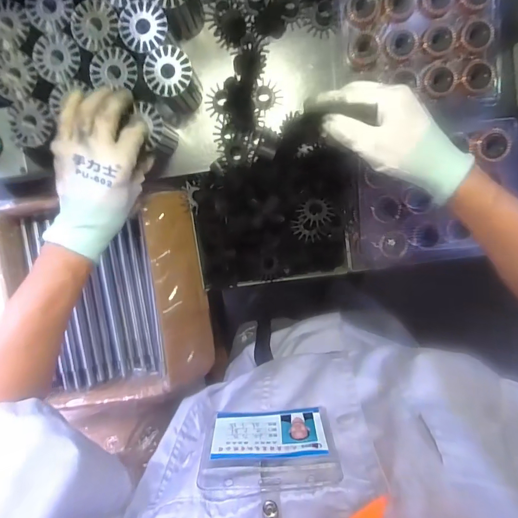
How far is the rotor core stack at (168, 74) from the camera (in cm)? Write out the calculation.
Endpoints: (156, 48), (188, 113)
True size ≈ 8.9 cm
Apparent size = √((188 - 156)² + (113 - 48)²) = 72 px
Focal length ≈ 390 px
Depth = focal length · true size / apparent size = 390 · 8.9 / 72 = 48.2 cm
